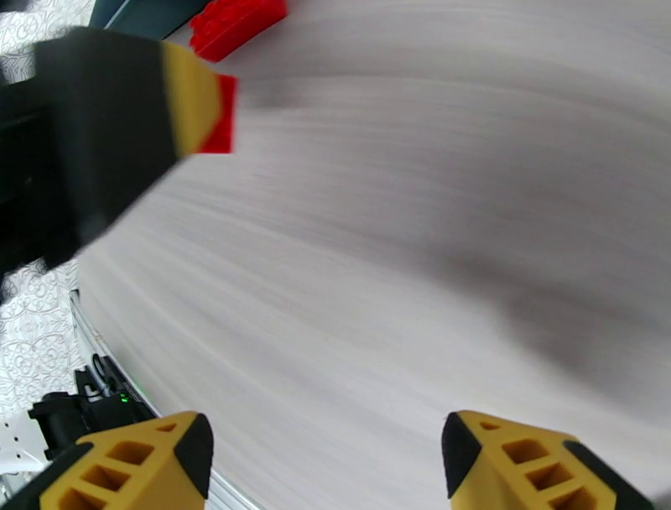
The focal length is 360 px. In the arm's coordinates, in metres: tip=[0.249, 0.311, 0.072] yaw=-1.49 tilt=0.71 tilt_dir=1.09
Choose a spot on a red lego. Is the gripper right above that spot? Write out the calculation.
Red lego: at (226, 23)
Spot straight below the gripper: (425, 363)
Offset right in the image ≈ -0.098 m
Offset up in the image ≈ 0.168 m
Image right, in the arm's axes = (cos(yaw), sin(yaw)) = (cos(-1.49), sin(-1.49)) = (0.081, -0.997)
Image up, in the arm's axes = (-sin(yaw), cos(yaw)) = (0.997, 0.081)
Move = offset right × image right + offset up × image up = -0.098 × (0.081, -0.997) + 0.168 × (0.997, 0.081) = (0.160, 0.111) m
New position = tip + move = (0.249, 0.311) + (0.160, 0.111) = (0.409, 0.422) m
Distance to move = √(0.160² + 0.111²) = 0.195 m
Lined up (within 0.02 m)? 0.195 ≥ 0.02, so no
